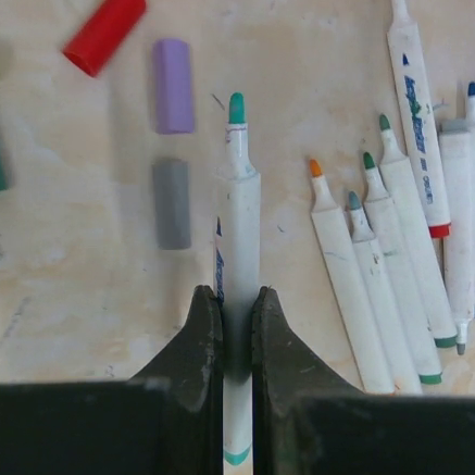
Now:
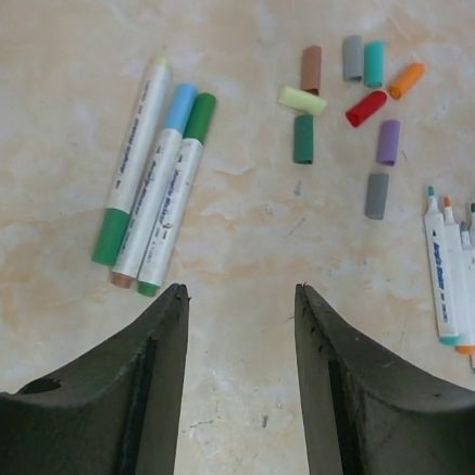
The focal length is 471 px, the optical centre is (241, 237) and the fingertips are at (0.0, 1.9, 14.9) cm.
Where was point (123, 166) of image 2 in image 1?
out of view
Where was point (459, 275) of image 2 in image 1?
[352, 292]
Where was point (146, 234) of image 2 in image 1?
out of view
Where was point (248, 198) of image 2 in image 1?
out of view
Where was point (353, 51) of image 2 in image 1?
out of view
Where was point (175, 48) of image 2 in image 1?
out of view
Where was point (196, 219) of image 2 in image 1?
out of view
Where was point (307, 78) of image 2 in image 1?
out of view
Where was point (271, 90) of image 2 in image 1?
out of view
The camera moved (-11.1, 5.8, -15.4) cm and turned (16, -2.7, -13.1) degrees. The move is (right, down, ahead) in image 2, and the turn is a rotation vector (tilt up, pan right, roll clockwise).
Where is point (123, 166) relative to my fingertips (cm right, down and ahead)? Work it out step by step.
Match in image 1: out of view, so can't triangulate
Estimated depth ≈ 25.5 cm
Right of the camera = (x - centre x) · depth / focal length = (123 - 241) · 25.5 / 471 = -6.4 cm
Down from the camera = (y - centre y) · depth / focal length = (166 - 237) · 25.5 / 471 = -3.8 cm
From the fingertips = (right, down, depth) - fingertips = (-6.4, -3.8, 25.5) - (0.0, 1.9, 14.9) = (-6.4, -5.7, 10.6) cm
Is that point where the fingertips would close? no
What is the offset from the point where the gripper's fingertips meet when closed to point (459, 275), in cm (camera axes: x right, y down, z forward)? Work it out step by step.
Match in image 1: (352, 292)
Lens distortion: small
With the camera's turn undone = (352, 292) rotated by (-16, 2.7, 13.1) degrees = (353, 464)
Disparity in y = 464 - 275 = 189 px
Pixels from centre = 464 - 237 = 227 px
Depth = (focal length · move down - pixels from centre · move ahead) / disparity = (471 · 5.8 - 227 · (-15.4)) / 189 = (2731.8 - (-3495.8)) / 189 = 6227.6 / 189 = 33.0 cm
Right of the camera = (x - centre x) · depth / focal length = (459 - 241) · 33.0 / 471 = 15.3 cm
Down from the camera = (y - centre y) · depth / focal length = (275 - 237) · 33.0 / 471 = 2.7 cm
From the fingertips = (right, down, depth) - fingertips = (15.3, 2.7, 33.0) - (0.0, 1.9, 14.9) = (15.3, 0.8, 18.1) cm
Is that point where the fingertips would close? no
